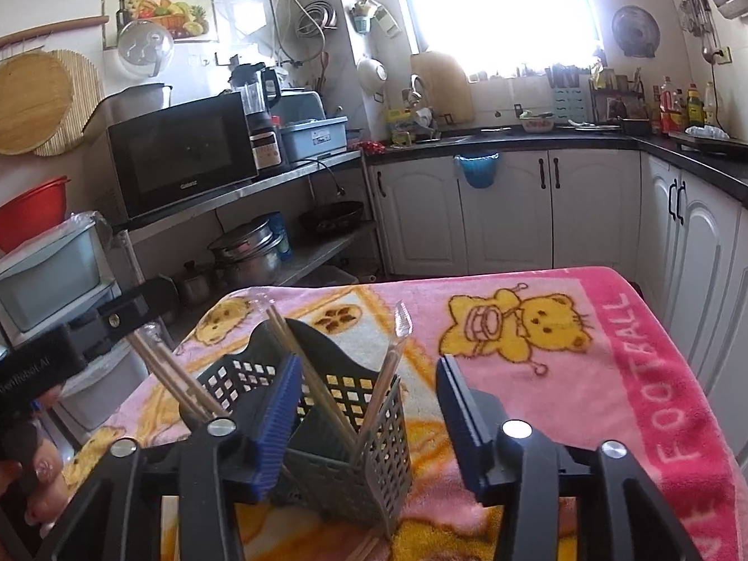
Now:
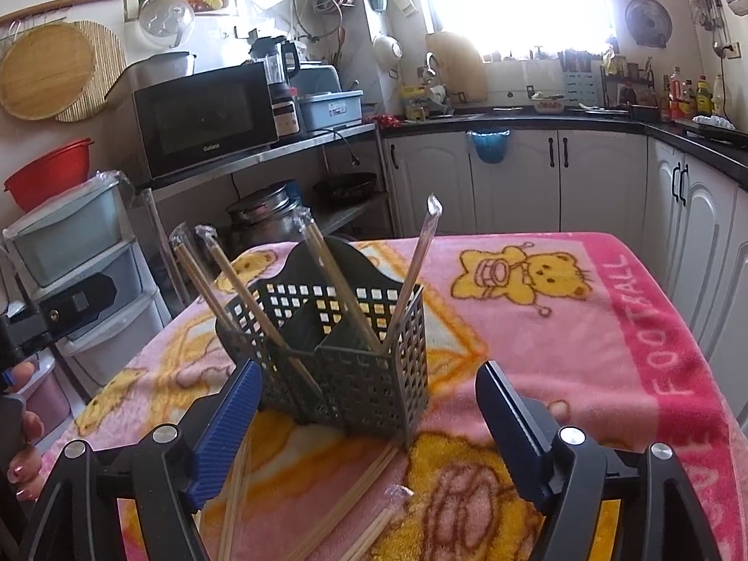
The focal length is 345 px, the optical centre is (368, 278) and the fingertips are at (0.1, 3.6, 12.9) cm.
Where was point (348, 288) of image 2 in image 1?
[316, 376]
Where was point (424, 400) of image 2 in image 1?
[407, 483]
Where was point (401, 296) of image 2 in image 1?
[377, 389]
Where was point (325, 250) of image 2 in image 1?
[285, 335]
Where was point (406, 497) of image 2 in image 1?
out of view
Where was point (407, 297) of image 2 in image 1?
[383, 390]
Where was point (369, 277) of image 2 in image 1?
[339, 364]
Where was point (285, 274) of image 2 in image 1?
[250, 351]
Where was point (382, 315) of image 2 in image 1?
[357, 403]
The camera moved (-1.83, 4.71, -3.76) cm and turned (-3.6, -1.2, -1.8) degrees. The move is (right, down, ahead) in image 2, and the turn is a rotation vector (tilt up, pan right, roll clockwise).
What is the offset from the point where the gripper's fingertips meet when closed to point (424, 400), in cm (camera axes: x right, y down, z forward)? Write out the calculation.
Match in image 1: (407, 483)
Lens distortion: too large to triangulate
Estimated depth ≈ 30.3 cm
Right of the camera ≈ 5.2 cm
Down from the camera ≈ 11.4 cm
Offset = (right, down, depth) - fingertips = (5.2, 11.4, 30.3) - (0.1, 3.6, 12.9) = (5.1, 7.8, 17.4) cm
Would the fingertips close on that exact spot? no
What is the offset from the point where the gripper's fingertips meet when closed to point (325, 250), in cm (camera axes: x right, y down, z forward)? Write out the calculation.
Match in image 1: (285, 335)
Lens distortion: small
Without the rotation = (285, 335) rotated by (3.6, 1.2, 1.8) degrees = (292, 310)
Shift in y = 310 - 250 = 60 px
Pixels from centre = 310 - 278 = 32 px
Depth = (focal length * move down - pixels from centre * move ahead) / shift = (345 * 4.71 - 32 * (-3.76)) / 60 = (1624.95 - (-120.32)) / 60 = 1745.27 / 60 = 29.1 cm
Right of the camera = (x - centre x) * depth / focal length = (325 - 368) * 29.1 / 345 = -3.6 cm
Down from the camera = (y - centre y) * depth / focal length = (250 - 278) * 29.1 / 345 = -2.4 cm
Offset = (right, down, depth) - fingertips = (-3.6, -2.4, 29.1) - (0.1, 3.6, 12.9) = (-3.7, -6.0, 16.2) cm
Would the fingertips close on that exact spot? no
